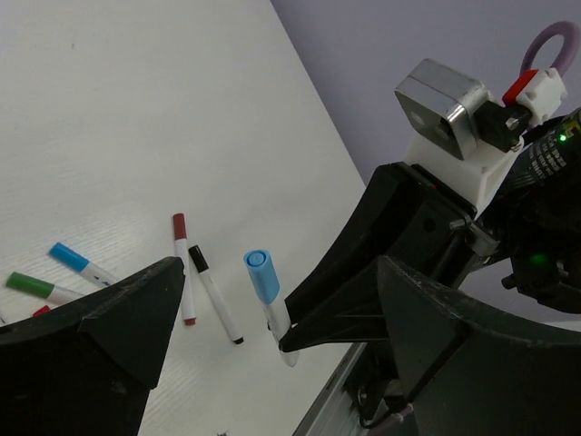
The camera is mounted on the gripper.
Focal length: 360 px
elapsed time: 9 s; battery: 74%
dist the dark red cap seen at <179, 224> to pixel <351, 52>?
52.5 centimeters
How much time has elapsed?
9 s
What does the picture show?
A black robot gripper holds a blue-capped marker over a white surface where several other markers lie.
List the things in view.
markers, robot arm, black gripper fingers, white surface
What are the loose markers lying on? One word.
Table
